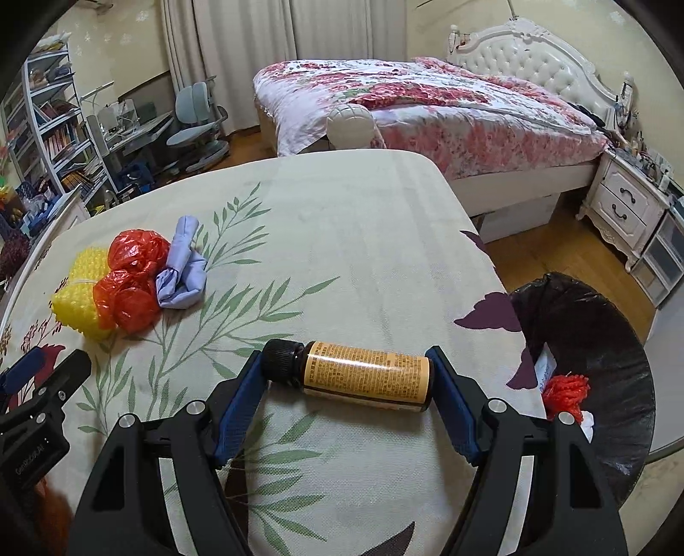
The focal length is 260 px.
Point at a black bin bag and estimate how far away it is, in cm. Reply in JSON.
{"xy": [568, 303], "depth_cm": 22.2}
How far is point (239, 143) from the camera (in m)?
2.087
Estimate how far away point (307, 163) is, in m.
0.249
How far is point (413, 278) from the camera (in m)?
0.148
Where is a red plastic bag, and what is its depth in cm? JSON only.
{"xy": [124, 296], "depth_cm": 11.7}
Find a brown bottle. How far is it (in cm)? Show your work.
Position in the image: (378, 379)
Edge pixels: (343, 400), (351, 347)
Span in the image = √((351 - 343)² + (400 - 347)²) = 54 px
Actual span ≈ 2.2 cm
Distance from the camera = focal length × actual span / span in the image = 260 × 2.2 / 54 = 10.6 cm
